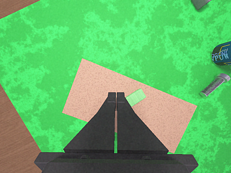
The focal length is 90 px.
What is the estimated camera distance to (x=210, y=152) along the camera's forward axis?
26.5cm

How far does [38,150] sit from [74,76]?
1484 mm

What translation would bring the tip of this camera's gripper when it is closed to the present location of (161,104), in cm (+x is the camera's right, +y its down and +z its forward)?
(7.7, 1.8, 3.9)

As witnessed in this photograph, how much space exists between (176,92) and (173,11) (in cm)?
19.6

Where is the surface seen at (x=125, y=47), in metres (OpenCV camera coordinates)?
(0.023, -0.093, 0.228)

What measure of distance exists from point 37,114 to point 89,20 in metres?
0.258

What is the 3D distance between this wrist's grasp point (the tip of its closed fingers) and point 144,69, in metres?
0.144

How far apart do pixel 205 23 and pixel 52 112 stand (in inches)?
17.10

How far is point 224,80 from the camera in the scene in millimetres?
225

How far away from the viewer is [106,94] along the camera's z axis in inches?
6.12

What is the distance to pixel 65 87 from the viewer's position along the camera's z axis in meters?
0.232

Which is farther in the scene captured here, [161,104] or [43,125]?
[43,125]

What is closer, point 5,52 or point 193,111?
point 193,111

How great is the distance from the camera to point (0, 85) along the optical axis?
1063mm

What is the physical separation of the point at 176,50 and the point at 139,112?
0.611ft

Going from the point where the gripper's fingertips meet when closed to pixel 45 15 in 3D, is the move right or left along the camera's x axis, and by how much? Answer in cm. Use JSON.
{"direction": "left", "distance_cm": 15.8}

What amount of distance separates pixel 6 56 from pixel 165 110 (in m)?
0.360

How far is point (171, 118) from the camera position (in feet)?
0.537

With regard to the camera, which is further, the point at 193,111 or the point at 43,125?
the point at 43,125

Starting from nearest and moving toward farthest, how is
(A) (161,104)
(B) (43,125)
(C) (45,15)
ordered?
(A) (161,104) → (C) (45,15) → (B) (43,125)

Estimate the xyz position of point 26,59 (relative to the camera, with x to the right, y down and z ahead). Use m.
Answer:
(-0.208, -0.063, 0.222)

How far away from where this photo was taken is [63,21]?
0.217m

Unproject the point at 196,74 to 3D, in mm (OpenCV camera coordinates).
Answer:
(207, -30, 241)

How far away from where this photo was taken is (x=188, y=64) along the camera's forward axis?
9.36 inches

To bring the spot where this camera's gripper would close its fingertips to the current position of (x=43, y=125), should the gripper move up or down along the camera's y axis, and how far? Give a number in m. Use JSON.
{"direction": "down", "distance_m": 0.084}

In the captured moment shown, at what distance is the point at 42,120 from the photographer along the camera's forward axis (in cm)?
23.7

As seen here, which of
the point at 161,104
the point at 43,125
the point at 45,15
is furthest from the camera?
the point at 43,125
